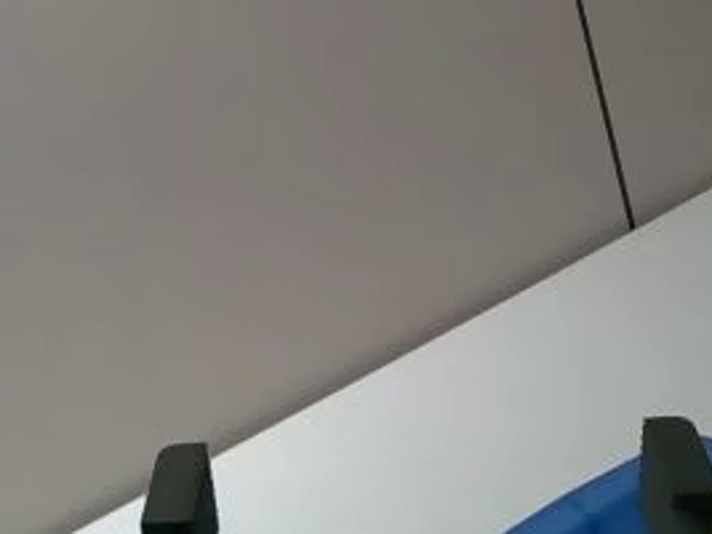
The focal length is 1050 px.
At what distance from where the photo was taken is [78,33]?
19.05 inches

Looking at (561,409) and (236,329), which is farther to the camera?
(236,329)

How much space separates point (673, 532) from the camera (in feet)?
0.559

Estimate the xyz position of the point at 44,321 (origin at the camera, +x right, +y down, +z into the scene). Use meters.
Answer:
(-0.149, 0.025, 0.513)

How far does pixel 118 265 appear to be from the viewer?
0.523 m

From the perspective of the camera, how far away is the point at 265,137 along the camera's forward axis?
1.771 ft

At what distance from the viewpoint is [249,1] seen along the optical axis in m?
0.516

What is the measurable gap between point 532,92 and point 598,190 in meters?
0.082

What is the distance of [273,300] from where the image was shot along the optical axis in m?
0.567

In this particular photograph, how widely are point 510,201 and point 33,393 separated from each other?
282mm

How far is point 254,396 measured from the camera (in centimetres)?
57.8

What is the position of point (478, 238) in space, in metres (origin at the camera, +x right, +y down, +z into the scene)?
(0.071, -0.017, 0.615)

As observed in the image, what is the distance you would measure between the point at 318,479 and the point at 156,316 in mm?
113

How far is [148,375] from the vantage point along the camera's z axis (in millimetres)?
546

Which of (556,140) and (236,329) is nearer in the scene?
(236,329)

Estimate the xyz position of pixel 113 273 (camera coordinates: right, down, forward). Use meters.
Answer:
(-0.119, 0.002, 0.524)

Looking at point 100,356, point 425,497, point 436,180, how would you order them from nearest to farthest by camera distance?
point 425,497 < point 100,356 < point 436,180

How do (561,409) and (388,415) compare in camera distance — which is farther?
(388,415)

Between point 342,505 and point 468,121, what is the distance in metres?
0.220

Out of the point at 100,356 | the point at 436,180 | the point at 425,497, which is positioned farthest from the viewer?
the point at 436,180

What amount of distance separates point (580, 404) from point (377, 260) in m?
0.138

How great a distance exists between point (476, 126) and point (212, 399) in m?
0.207

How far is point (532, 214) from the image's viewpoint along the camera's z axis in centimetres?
62.6
